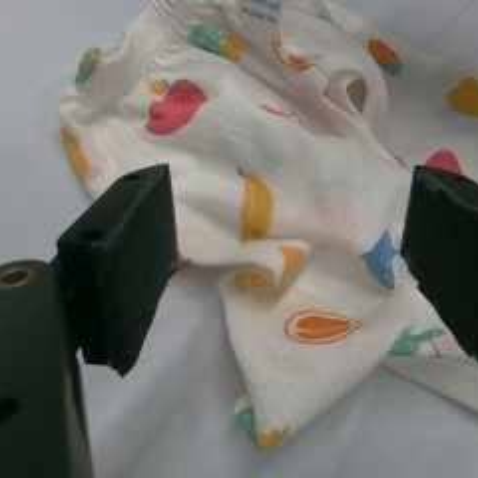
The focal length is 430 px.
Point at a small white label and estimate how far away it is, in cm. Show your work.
Location: (259, 18)
Opposite edges: (241, 19), (279, 19)
Span in the image = 279 − 241 = 38 px
Actual span ≈ 1.8 cm
Depth = focal length × actual span ÷ span in the image = 430 × 1.8 ÷ 38 = 20.4 cm
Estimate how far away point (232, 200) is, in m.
0.181
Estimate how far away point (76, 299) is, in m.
0.078
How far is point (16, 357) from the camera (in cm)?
5.9
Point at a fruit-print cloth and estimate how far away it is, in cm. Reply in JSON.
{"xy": [291, 122], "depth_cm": 19.1}
